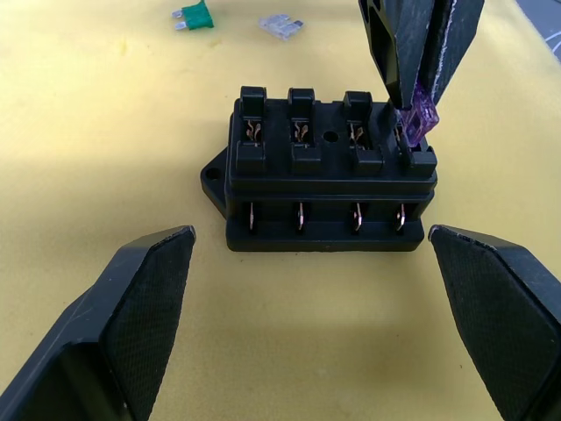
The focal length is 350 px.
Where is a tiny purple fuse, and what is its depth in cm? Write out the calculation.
Location: (417, 120)
Opposite edges: (402, 129), (431, 98)
Span in pixels = sqrt((431 - 402)^2 + (129 - 98)^2) = 42 px
True span ≈ 1.3 cm
Depth = focal length * true span / span in pixels = 350 * 1.3 / 42 = 10.8 cm
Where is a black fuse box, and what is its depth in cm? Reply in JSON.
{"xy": [312, 175], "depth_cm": 10.2}
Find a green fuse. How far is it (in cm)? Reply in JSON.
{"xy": [195, 15], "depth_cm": 18.4}
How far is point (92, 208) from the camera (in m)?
0.125
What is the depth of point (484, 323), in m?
0.075
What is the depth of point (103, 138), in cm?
14.2
